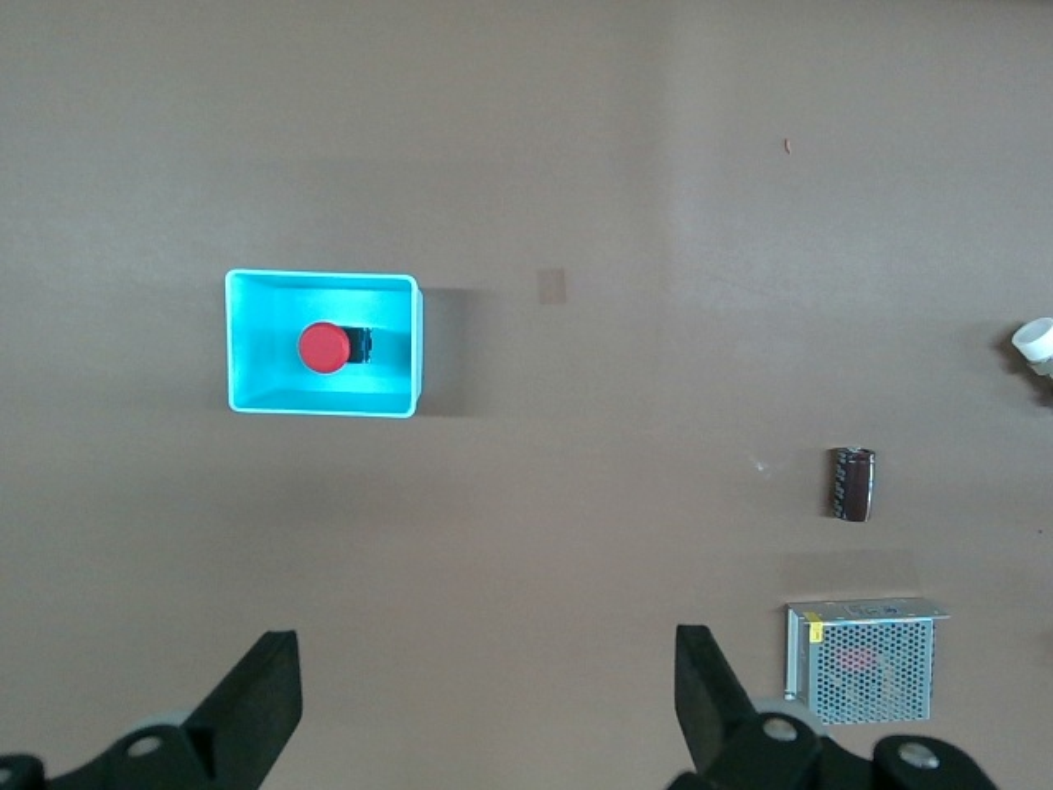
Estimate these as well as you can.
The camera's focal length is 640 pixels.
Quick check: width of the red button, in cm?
4
